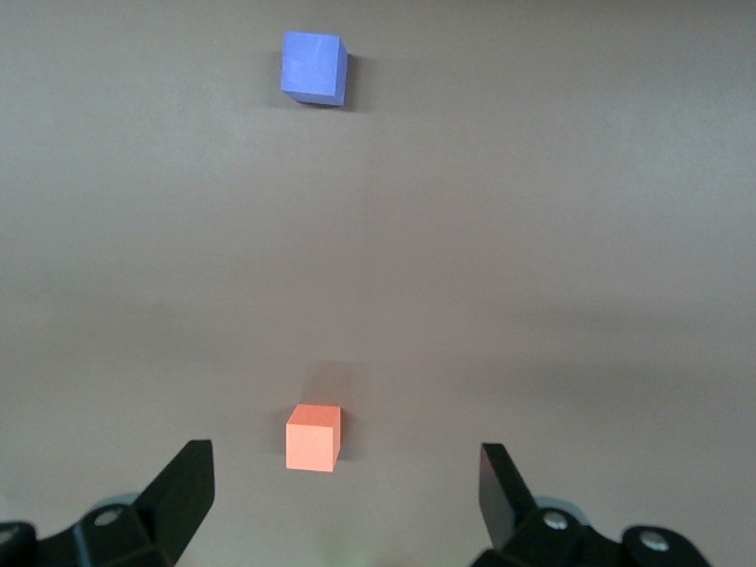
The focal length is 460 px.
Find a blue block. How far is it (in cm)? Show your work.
Position in the image: (313, 67)
Edges: (282, 65), (345, 71)
Size in the image = sqrt((345 - 282)^2 + (71 - 65)^2) = 63 px
Actual size: about 6.9 cm
Distance from the camera = focal length * actual size / size in the image = 460 * 6.9 / 63 = 50.4 cm
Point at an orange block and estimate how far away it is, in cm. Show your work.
Position in the image: (313, 425)
Edges: (310, 470), (315, 405)
Size in the image = sqrt((315 - 310)^2 + (470 - 405)^2) = 65 px
Actual size: about 8.2 cm
Distance from the camera = focal length * actual size / size in the image = 460 * 8.2 / 65 = 58.0 cm
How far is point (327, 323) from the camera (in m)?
0.605
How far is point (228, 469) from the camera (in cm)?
66.2
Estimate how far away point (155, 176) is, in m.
0.581
